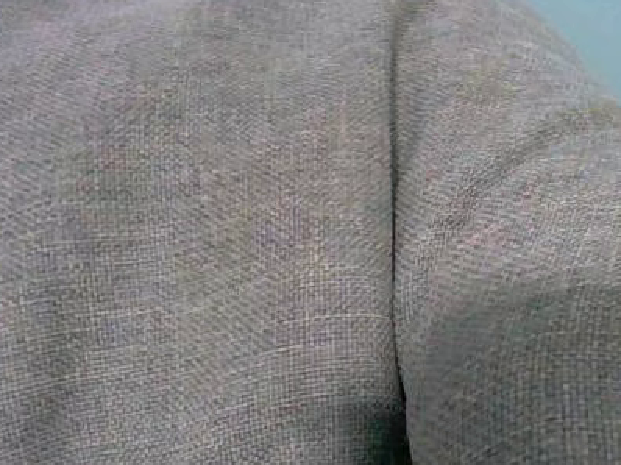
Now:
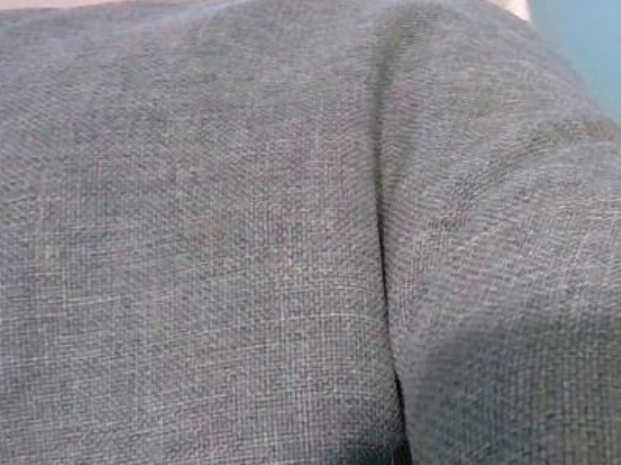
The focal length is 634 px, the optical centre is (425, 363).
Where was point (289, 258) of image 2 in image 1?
moved
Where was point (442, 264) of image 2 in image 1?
moved
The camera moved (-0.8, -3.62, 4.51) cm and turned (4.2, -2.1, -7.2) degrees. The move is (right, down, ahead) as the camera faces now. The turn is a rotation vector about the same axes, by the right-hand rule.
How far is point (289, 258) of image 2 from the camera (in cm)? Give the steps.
In image 1: it moved, so can't triangulate
Depth by eye ≈ 10.6 cm
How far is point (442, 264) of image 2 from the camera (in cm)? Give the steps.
In image 1: it moved, so can't triangulate
Depth by eye ≈ 9.1 cm
